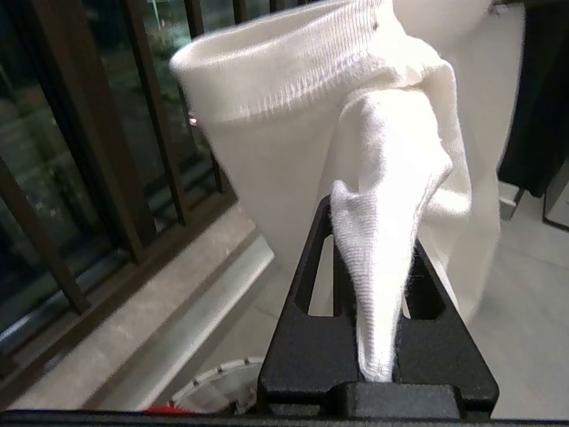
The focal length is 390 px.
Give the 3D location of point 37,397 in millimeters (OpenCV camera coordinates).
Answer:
(-387, 290, 642)

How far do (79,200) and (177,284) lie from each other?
0.799ft

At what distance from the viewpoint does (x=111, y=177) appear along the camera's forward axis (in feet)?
2.13

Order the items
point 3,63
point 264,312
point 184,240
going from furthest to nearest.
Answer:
point 264,312, point 184,240, point 3,63

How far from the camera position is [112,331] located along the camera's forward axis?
2.383 ft

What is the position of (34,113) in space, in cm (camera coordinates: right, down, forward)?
(-34.6, -13.9, 57.3)

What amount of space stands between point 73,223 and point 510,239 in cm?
125.9

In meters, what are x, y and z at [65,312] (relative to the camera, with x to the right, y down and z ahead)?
(-0.375, 0.171, 0.701)

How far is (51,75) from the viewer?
1.801 ft

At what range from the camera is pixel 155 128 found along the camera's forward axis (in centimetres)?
69.9

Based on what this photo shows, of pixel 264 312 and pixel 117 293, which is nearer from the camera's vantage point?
pixel 117 293

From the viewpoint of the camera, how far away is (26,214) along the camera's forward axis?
1.845ft

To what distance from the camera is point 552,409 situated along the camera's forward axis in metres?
0.83

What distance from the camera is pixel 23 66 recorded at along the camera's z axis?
21.50 inches

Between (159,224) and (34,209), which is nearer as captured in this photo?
(34,209)

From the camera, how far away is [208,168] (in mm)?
969

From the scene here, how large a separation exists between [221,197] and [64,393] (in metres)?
0.48

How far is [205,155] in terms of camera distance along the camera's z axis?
3.111 ft

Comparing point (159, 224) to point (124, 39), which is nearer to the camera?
point (124, 39)

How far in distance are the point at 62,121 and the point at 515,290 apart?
1.19 metres

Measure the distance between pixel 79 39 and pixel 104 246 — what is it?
1.252ft

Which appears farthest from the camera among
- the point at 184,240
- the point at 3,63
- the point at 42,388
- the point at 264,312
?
the point at 264,312

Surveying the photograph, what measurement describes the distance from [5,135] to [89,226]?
0.23 metres
